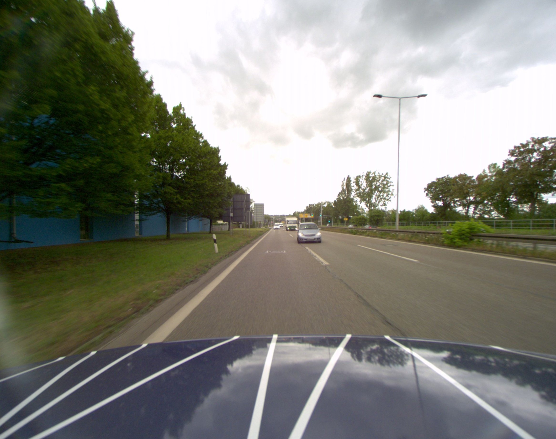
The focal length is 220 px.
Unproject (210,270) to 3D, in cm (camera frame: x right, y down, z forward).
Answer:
(-246, 187, 782)

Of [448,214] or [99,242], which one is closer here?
[99,242]

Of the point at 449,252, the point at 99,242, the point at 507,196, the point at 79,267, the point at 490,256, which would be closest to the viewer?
the point at 79,267

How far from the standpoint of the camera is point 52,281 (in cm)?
596

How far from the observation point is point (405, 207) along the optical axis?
6506 centimetres

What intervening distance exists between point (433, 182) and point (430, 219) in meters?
9.68

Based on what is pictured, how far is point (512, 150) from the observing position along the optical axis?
95.7ft

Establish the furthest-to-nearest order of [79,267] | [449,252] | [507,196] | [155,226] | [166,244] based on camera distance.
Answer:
[507,196]
[155,226]
[166,244]
[449,252]
[79,267]

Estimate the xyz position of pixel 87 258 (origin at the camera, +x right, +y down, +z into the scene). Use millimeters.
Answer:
(-8872, 1853, 9973)

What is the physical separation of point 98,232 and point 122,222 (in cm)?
298

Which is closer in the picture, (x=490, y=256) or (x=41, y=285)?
(x=41, y=285)

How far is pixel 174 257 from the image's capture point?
10.6 metres

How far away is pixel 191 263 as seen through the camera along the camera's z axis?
875cm

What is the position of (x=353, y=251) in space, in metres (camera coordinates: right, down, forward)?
(4.11, 1.73, 11.85)

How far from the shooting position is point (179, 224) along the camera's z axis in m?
33.1

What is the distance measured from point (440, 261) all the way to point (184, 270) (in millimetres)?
9491

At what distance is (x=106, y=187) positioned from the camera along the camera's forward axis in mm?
6956

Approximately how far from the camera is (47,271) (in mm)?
7410

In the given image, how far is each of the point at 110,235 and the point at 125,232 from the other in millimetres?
1906

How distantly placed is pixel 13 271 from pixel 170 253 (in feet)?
17.5

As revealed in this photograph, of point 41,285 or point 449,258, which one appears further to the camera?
point 449,258

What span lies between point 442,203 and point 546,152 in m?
18.2

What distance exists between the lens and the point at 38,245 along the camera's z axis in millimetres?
13528
